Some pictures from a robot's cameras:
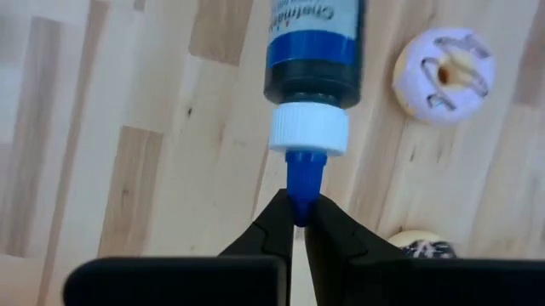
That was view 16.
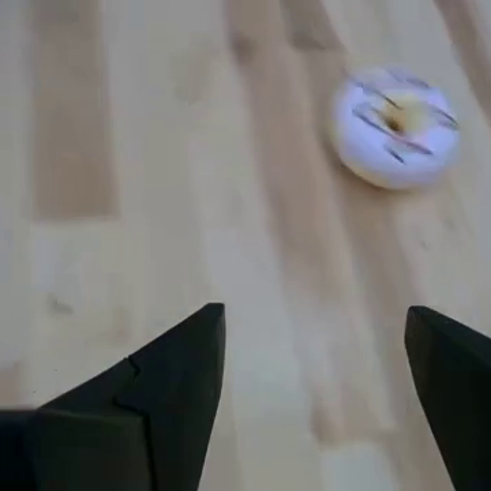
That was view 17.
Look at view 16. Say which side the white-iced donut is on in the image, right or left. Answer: right
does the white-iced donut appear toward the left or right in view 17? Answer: right
